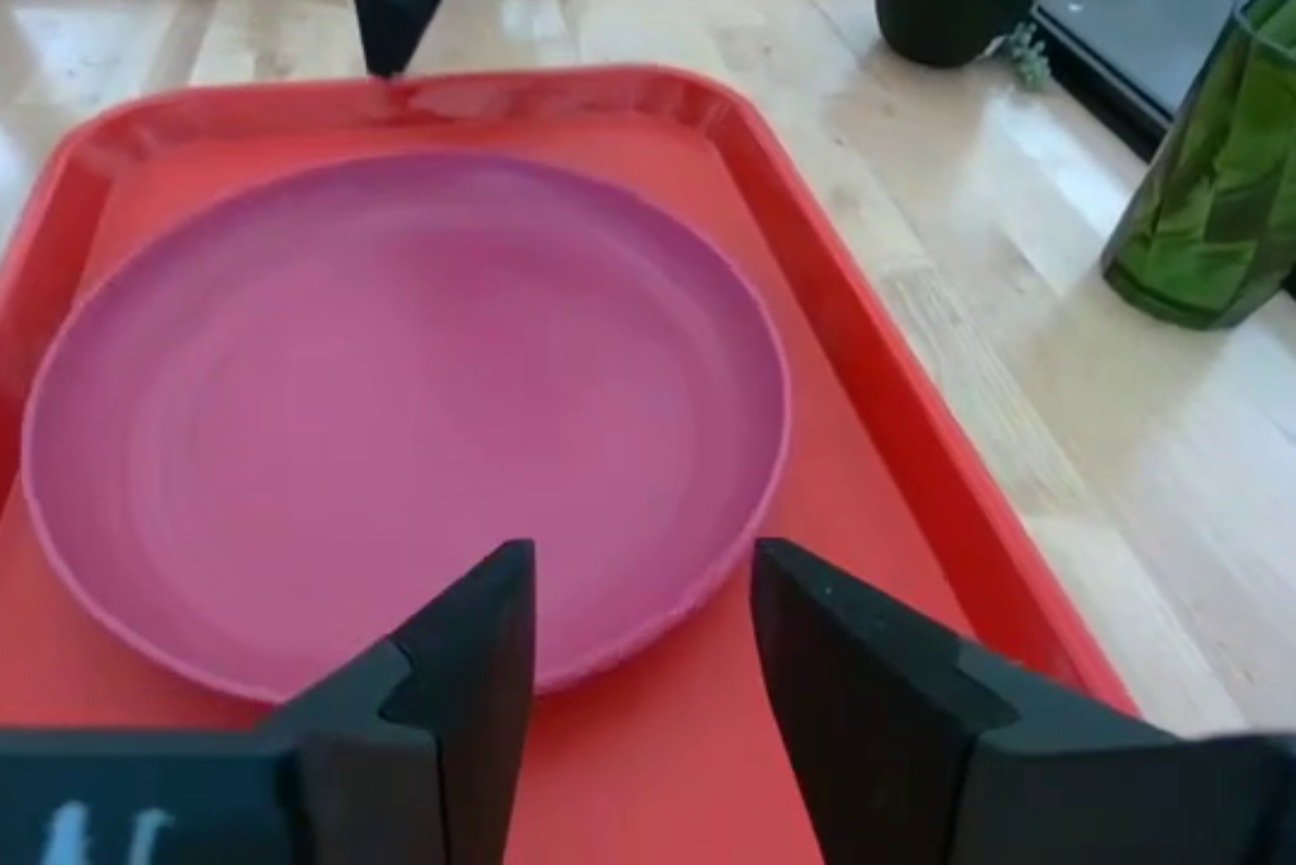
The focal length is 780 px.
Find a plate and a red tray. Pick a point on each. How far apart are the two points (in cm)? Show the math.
Plate: at (429, 357), depth: about 31.0 cm
Red tray: at (654, 784), depth: about 21.6 cm
Gap across the image: about 15.0 cm
Depth gap = 31.0 - 21.6 = 9.4 cm
Straight-line distance = sqrt(gap across the image^2 + depth gap^2) = sqrt(15.0^2 + 9.4^2) = 17.7 cm
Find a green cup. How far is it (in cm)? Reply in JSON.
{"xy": [1227, 213], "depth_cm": 31.2}
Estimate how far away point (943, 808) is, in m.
0.061
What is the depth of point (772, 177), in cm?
38.1
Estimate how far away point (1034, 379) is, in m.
0.325
